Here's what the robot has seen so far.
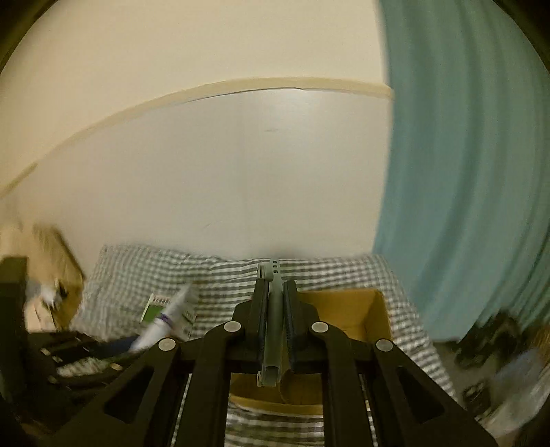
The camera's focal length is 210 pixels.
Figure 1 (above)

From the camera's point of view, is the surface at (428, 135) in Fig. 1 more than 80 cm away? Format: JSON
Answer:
{"answer": false}
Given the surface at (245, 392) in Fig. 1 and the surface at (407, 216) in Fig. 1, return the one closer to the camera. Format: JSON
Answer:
{"answer": "surface at (245, 392) in Fig. 1"}
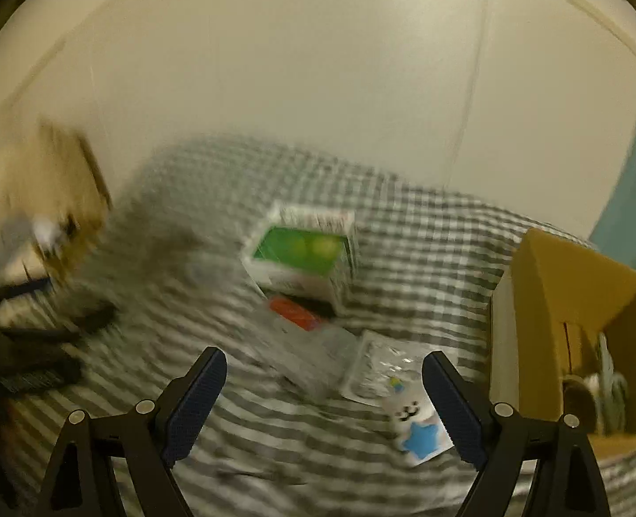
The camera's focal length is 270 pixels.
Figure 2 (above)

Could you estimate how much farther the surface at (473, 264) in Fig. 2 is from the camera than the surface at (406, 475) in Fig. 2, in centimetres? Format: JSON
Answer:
{"answer_cm": 15.3}
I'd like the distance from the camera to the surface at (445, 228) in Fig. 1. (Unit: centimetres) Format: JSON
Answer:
{"answer_cm": 55.0}
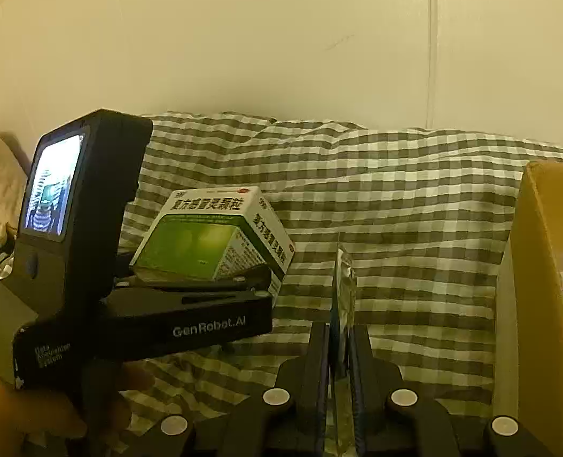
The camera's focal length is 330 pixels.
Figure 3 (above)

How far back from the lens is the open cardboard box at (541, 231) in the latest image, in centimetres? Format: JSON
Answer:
{"answer_cm": 9.9}
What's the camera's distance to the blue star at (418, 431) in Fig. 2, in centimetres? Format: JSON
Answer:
{"answer_cm": 14.6}
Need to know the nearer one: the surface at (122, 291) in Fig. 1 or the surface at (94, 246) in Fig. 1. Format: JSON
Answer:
{"answer": "surface at (122, 291) in Fig. 1"}
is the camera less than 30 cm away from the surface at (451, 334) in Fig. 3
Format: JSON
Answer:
{"answer": true}
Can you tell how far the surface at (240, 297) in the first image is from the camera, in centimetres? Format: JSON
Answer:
{"answer_cm": 45.8}
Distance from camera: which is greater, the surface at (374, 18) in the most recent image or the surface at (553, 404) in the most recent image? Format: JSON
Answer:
{"answer": "surface at (374, 18) in the most recent image"}
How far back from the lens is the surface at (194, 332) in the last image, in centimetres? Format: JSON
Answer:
{"answer_cm": 12.8}
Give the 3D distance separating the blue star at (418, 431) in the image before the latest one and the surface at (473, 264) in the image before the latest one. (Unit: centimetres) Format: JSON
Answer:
{"answer_cm": 21.1}
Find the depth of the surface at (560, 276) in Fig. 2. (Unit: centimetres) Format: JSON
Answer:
{"answer_cm": 14.5}
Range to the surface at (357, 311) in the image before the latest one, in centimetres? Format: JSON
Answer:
{"answer_cm": 27.2}
